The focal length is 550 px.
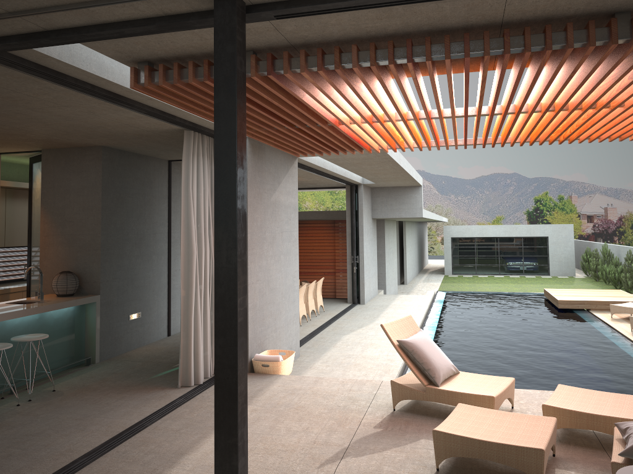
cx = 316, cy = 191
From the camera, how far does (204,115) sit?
4.80 meters

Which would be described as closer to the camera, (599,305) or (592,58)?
(592,58)

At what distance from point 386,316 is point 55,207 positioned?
25.7 feet

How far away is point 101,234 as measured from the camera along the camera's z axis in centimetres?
750

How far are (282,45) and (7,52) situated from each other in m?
1.80

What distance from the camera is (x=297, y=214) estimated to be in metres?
8.99

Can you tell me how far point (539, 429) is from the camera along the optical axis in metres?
4.06

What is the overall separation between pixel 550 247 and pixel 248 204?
1041 inches

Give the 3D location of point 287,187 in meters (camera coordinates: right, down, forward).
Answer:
(-0.46, -0.05, 8.52)

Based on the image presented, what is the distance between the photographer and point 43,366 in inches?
239

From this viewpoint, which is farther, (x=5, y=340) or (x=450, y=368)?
(x=5, y=340)

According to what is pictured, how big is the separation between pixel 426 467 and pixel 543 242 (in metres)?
28.2

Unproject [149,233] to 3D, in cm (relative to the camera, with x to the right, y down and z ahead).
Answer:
(-264, 67, 864)

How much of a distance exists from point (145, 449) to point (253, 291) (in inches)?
108

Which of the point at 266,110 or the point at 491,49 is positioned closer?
the point at 491,49

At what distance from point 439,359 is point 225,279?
3.45m

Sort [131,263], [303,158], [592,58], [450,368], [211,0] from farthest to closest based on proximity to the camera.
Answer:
[303,158] → [131,263] → [450,368] → [592,58] → [211,0]

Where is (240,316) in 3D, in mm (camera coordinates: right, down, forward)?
(-370, 610, 2648)

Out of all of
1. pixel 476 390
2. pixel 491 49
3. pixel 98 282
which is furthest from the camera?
pixel 98 282

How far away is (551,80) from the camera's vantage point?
12.2 feet

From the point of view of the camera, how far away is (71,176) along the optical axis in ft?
25.2

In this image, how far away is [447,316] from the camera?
1271 cm

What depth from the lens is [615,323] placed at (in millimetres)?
11436
